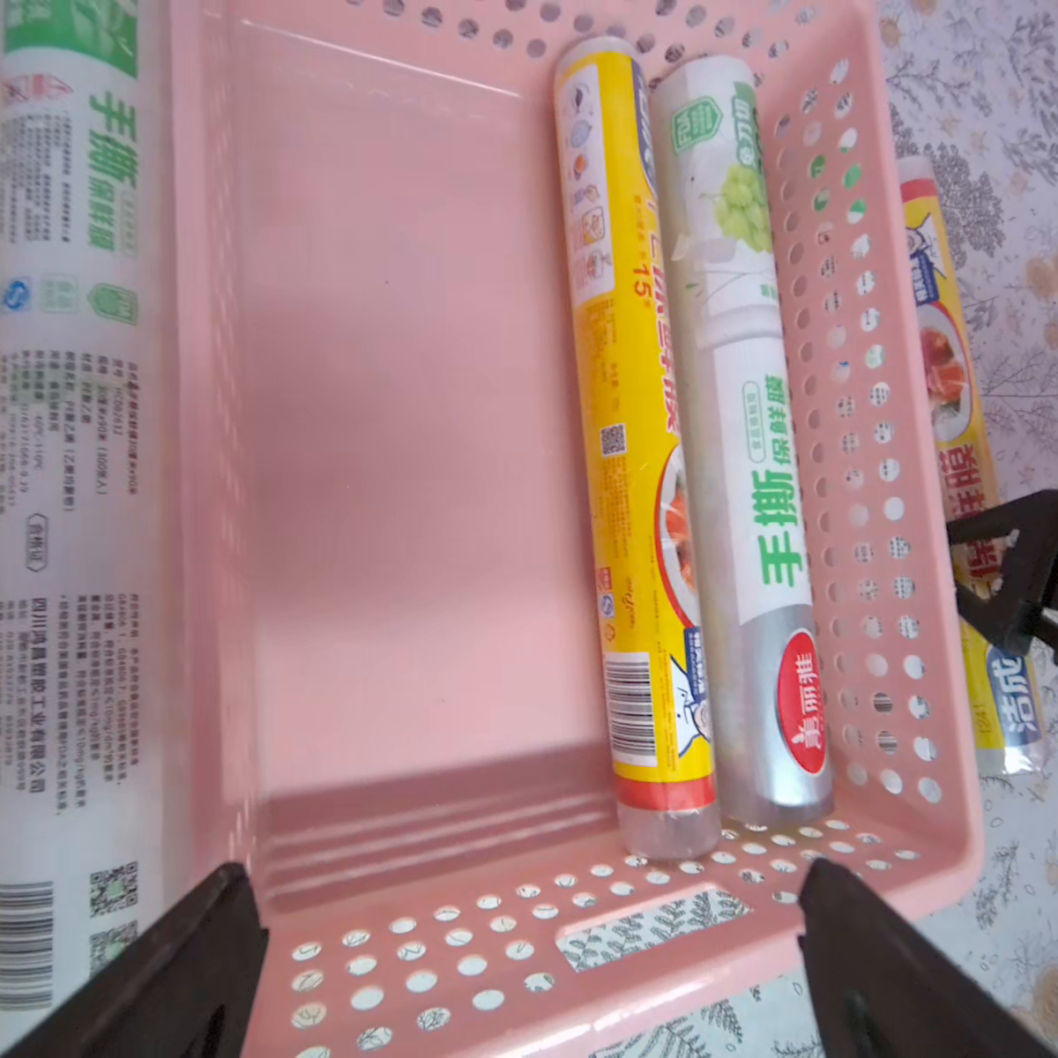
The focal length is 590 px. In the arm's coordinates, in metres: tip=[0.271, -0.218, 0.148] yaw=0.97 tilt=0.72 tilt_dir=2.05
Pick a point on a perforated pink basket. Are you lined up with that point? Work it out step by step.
Perforated pink basket: pixel (404, 784)
Where the gripper would land if lowered vertically: (399, 746)
Offset right in the picture ≈ 0.002 m
Offset up in the picture ≈ -0.013 m
Picture right, in the arm's axes = (cos(yaw), sin(yaw)) = (cos(0.97), sin(0.97)) = (0.565, 0.825)
Picture up, in the arm's axes = (-sin(yaw), cos(yaw)) = (-0.825, 0.565)
Move = offset right × picture right + offset up × picture up = 0.002 × (0.565, 0.825) + (-0.013) × (-0.825, 0.565) = (0.012, -0.006) m
Target = tip + move = (0.271, -0.218) + (0.012, -0.006) = (0.283, -0.224) m
Length of the move = √(0.012² + (-0.006)²) = 0.013 m
Lined up (within 0.02 m)? 0.013 < 0.02, so yes
